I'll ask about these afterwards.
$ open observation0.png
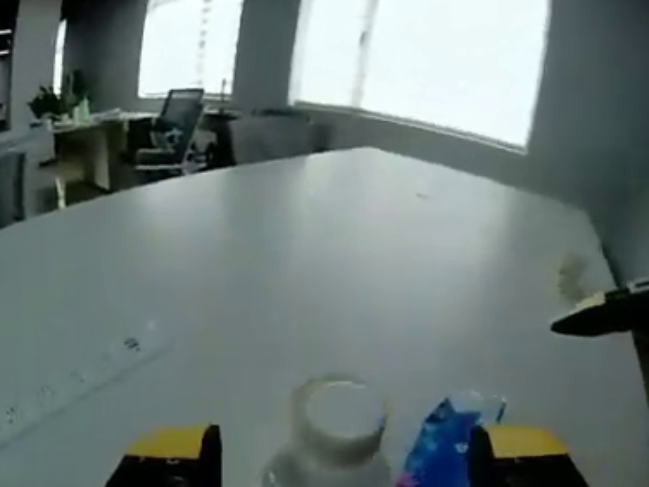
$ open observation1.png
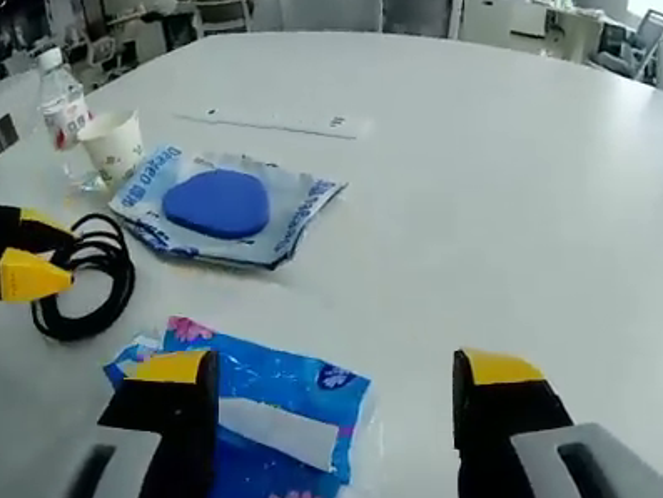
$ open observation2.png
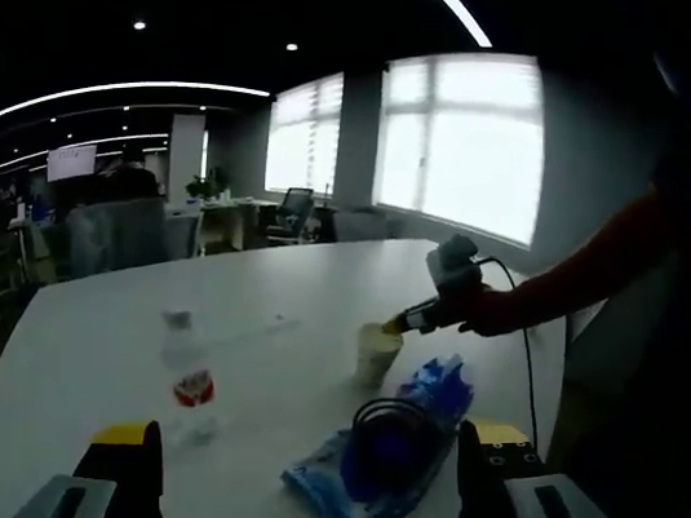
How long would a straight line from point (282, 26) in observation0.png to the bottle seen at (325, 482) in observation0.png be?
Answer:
about 304.2cm
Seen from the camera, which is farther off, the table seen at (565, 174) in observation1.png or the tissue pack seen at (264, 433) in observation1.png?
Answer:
the table
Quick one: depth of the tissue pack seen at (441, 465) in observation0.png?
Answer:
about 26.3cm
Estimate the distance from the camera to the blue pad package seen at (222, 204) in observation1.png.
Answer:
about 30.1cm
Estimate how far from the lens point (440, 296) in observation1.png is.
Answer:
about 24.5cm
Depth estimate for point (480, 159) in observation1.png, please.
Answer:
about 36.6cm
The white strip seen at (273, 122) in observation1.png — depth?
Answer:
about 44.9cm
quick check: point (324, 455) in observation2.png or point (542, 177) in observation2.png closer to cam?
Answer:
point (324, 455) in observation2.png
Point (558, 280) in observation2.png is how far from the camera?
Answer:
about 25.9cm
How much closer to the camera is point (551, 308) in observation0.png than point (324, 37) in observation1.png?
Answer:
32.7cm
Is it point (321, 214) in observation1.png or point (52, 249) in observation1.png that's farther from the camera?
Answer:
point (321, 214) in observation1.png
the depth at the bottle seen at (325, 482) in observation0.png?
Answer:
about 13.2cm
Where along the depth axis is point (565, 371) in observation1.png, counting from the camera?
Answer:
about 19.0cm
